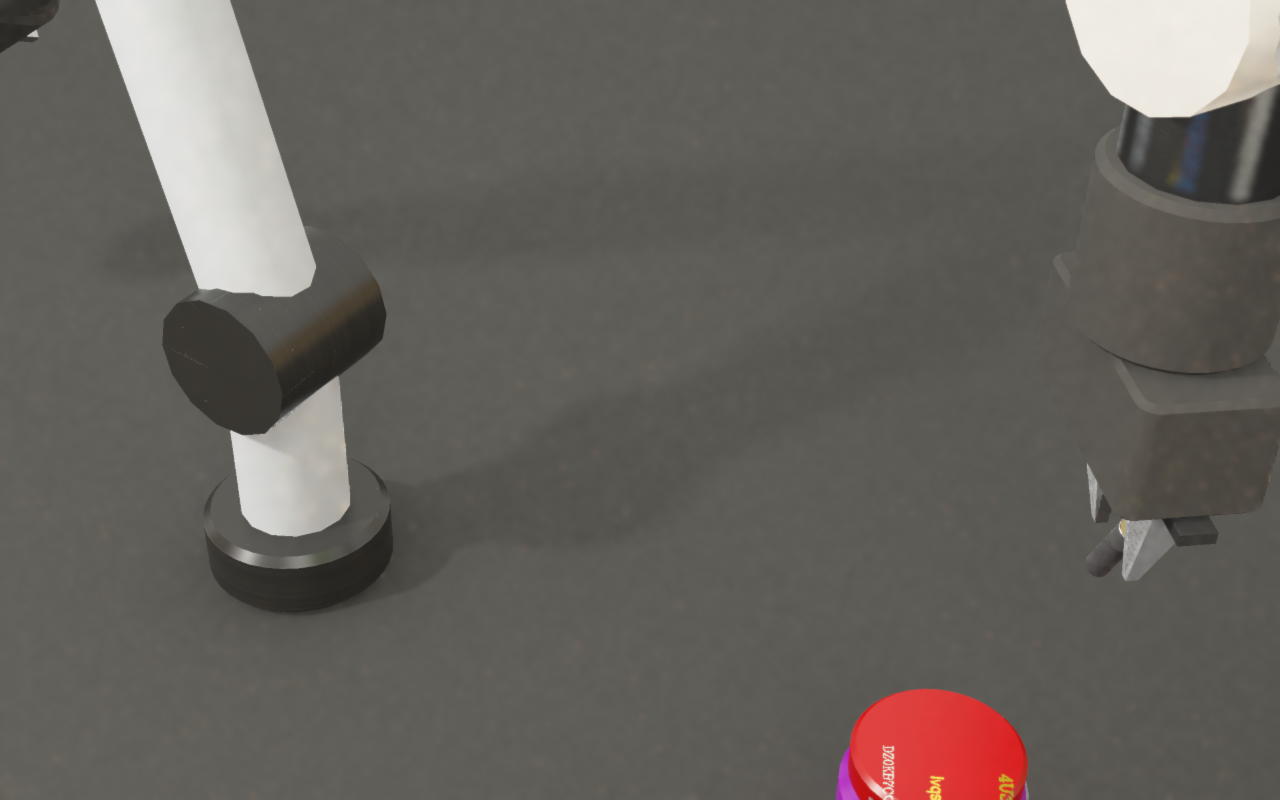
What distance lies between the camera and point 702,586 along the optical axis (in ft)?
2.97

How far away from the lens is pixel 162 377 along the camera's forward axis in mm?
1038

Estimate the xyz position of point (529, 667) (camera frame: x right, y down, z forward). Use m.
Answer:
(-0.051, 0.125, 0.857)

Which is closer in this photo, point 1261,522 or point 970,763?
point 970,763

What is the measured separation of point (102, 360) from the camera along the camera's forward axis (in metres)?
1.05

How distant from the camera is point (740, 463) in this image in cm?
98.5

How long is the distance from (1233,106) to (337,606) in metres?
0.49

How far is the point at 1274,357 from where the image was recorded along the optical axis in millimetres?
1076

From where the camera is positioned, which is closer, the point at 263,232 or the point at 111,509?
the point at 263,232

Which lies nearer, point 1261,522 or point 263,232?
point 263,232

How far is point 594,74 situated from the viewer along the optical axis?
1359mm

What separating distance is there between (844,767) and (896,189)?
60.9 cm

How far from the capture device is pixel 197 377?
0.82 meters

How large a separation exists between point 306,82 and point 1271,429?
34.42 inches

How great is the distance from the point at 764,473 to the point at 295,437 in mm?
263

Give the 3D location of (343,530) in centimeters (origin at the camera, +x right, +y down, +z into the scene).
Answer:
(-14.2, 6.2, 88.0)

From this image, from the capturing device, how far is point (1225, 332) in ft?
2.06

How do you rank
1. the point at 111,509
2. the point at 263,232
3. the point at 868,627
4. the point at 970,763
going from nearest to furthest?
the point at 970,763 < the point at 263,232 < the point at 868,627 < the point at 111,509

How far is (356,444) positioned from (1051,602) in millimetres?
374

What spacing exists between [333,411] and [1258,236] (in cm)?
42.9

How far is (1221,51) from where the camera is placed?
1.817ft

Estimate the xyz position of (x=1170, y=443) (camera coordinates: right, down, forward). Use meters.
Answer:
(0.184, 0.015, 0.636)

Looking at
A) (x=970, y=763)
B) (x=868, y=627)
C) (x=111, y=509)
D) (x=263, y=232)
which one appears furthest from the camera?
(x=111, y=509)
